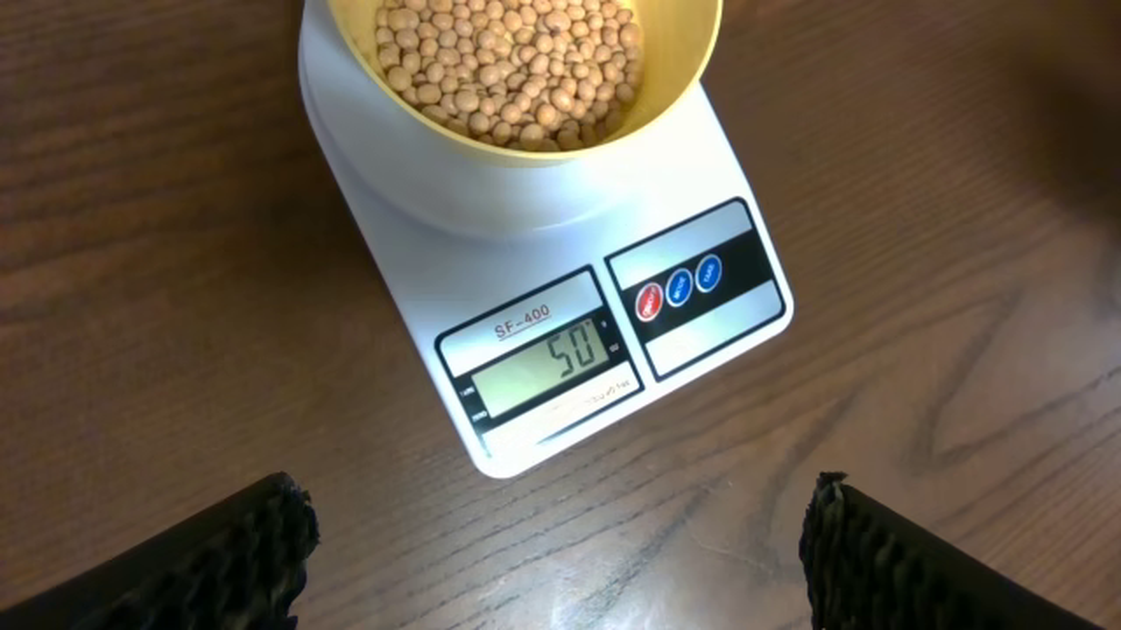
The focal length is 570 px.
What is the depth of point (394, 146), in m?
0.198
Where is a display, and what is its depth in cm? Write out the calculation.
Position in the image: (547, 364)
Edge pixels: (482, 396), (600, 337)
Apparent span = √((600 − 482)² + (396 − 337)²) = 132 px
Physical span ≈ 5.1 cm
Depth = focal length × physical span ÷ apparent span = 570 × 5.1 ÷ 132 = 22.0 cm
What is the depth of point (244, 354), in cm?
22.0
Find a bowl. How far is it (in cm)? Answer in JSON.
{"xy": [668, 79], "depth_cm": 19.3}
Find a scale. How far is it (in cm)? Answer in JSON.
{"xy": [582, 272], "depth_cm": 22.5}
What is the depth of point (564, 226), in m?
0.223
